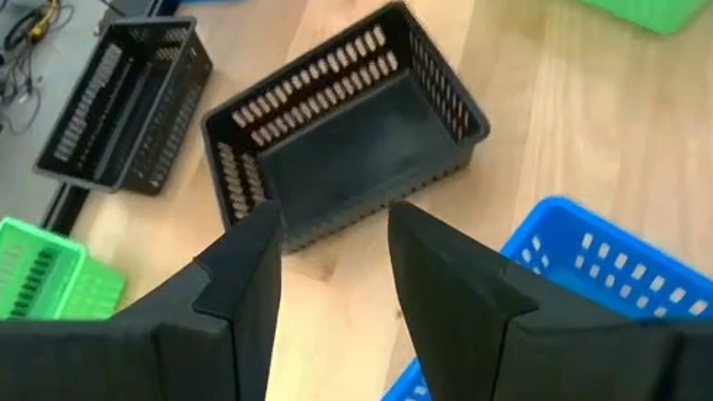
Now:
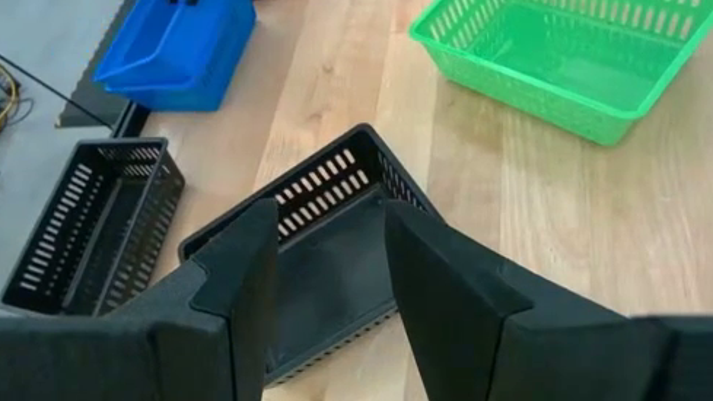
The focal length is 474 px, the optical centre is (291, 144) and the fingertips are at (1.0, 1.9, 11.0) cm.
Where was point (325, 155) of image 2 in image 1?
[355, 33]
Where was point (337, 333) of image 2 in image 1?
[352, 206]
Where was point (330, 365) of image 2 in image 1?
[343, 239]
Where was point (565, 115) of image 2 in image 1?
out of view
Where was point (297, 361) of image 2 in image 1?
[311, 230]
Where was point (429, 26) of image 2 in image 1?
out of view
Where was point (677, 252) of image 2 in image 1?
out of view
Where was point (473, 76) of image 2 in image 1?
out of view
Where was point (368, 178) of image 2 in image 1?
[397, 62]
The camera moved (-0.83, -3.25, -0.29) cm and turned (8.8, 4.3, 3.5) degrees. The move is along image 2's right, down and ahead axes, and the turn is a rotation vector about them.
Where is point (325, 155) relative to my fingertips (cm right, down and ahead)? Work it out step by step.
In image 1: (355, 33)
Lens distortion: small
Corrected for the turn = (355, 33) rotated by (-8.8, -4.3, -3.5) degrees = (313, 106)
Shift in y = 106 - 155 = -49 px
Pixels from centre = 106 - 144 = -38 px
Depth = (focal length × move down - pixels from centre × move ahead) / shift = (474 × (-3.25) - (-38) × (-0.29)) / (-49) = (-1540.5 - 11.02) / (-49) = -1551.52 / (-49) = 31.7 cm
Right of the camera = (x - centre x) × depth / focal length = (325 - 291) × 31.7 / 474 = 2.3 cm
Down from the camera = (y - centre y) × depth / focal length = (155 - 144) × 31.7 / 474 = 0.7 cm
From the fingertips = (right, down, depth) - fingertips = (2.3, 0.7, 31.7) - (1.0, 1.9, 11.0) = (1.3, -1.2, 20.7) cm
Between the fingers? no
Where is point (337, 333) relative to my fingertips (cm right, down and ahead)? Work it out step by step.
In image 1: (352, 206)
Lens distortion: small
Corrected for the turn = (352, 206) rotated by (-8.8, -4.3, -3.5) degrees = (323, 279)
Shift in y = 279 - 333 = -54 px
Pixels from centre = 279 - 144 = 135 px
Depth = (focal length × move down - pixels from centre × move ahead) / shift = (474 × (-3.25) - 135 × (-0.29)) / (-54) = (-1540.5 - (-39.15)) / (-54) = -1501.35 / (-54) = 27.8 cm
Right of the camera = (x - centre x) × depth / focal length = (337 - 291) × 27.8 / 474 = 2.7 cm
Down from the camera = (y - centre y) × depth / focal length = (333 - 144) × 27.8 / 474 = 11.1 cm
From the fingertips = (right, down, depth) - fingertips = (2.7, 11.1, 27.8) - (1.0, 1.9, 11.0) = (1.7, 9.2, 16.8) cm
Between the fingers? no
